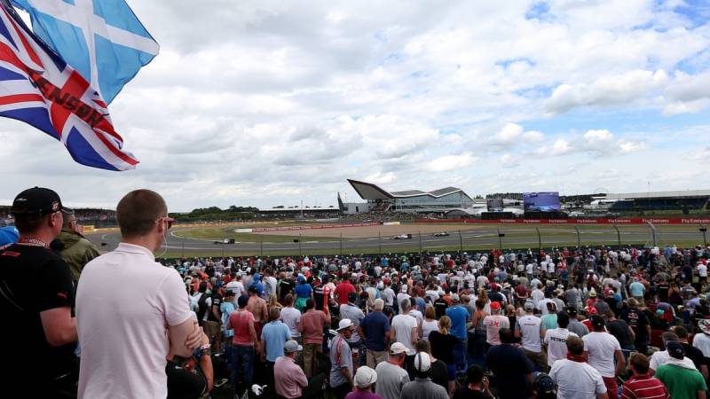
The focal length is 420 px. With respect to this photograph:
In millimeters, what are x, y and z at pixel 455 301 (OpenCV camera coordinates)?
(2400, 2442, 10086)

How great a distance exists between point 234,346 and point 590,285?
476 inches

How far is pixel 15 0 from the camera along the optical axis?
4816 millimetres

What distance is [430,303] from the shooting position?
10977mm

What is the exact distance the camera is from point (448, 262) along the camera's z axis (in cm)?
2398

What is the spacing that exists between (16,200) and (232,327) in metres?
6.01

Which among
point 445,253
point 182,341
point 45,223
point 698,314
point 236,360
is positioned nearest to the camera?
point 182,341

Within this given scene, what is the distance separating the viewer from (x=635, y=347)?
371 inches

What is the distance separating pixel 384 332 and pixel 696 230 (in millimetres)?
58740

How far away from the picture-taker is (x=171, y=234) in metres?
79.2

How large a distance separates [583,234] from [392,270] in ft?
134

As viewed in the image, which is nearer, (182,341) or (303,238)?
(182,341)

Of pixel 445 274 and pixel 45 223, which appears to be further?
pixel 445 274

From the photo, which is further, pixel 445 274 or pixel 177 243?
pixel 177 243

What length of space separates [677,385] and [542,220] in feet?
250

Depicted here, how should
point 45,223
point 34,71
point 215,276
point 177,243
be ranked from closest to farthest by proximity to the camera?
1. point 45,223
2. point 34,71
3. point 215,276
4. point 177,243

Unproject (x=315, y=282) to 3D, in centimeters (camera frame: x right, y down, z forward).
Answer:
(-126, 266, 1355)

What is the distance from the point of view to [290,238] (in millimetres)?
59688

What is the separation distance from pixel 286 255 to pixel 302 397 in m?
30.9

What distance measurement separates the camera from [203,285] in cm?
1209

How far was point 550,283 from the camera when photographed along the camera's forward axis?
13.4 metres

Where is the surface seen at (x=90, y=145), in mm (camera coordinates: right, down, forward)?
(-3272, -665, 5246)

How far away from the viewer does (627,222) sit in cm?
6819
